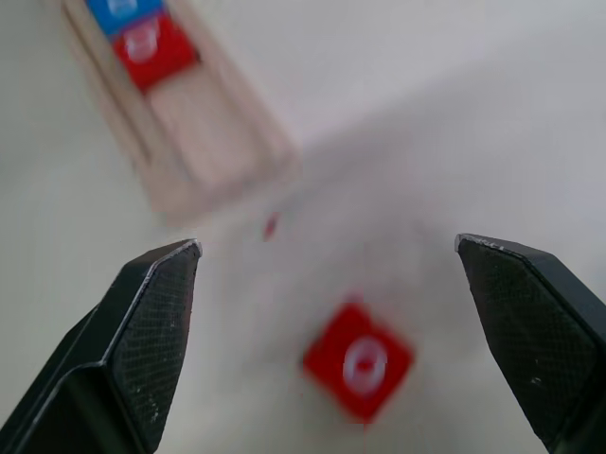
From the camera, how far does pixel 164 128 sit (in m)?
0.161

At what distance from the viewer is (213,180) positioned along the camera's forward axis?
152 millimetres

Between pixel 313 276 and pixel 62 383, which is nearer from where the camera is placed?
pixel 62 383

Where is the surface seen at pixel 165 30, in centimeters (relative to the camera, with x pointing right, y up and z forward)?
(-6.2, 9.1, 17.2)

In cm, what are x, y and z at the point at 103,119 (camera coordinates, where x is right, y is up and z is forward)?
(-8.7, 4.8, 16.5)

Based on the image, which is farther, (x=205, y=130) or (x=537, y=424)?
(x=205, y=130)

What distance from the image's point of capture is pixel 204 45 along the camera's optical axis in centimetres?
17.6

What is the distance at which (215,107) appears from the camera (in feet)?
0.538

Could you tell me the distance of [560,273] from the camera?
7.0 cm

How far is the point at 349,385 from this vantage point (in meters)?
0.117

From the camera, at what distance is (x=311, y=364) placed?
12.0 cm

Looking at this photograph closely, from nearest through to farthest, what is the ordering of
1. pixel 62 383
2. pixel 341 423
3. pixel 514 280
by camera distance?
pixel 62 383 < pixel 514 280 < pixel 341 423

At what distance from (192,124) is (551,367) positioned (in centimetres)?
14.9

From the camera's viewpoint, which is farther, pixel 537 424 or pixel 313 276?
pixel 313 276

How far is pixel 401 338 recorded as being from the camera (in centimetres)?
12.1

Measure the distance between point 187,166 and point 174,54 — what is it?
2.20 inches

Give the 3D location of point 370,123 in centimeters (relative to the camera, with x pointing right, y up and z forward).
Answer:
(3.1, 4.4, 16.0)

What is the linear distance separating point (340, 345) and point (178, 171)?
9.4 cm

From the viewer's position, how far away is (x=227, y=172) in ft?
0.503

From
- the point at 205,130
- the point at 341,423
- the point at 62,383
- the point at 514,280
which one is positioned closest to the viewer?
the point at 62,383

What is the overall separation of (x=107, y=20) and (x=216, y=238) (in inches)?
4.86

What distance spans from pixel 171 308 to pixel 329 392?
63mm

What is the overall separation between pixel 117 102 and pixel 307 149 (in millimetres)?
88
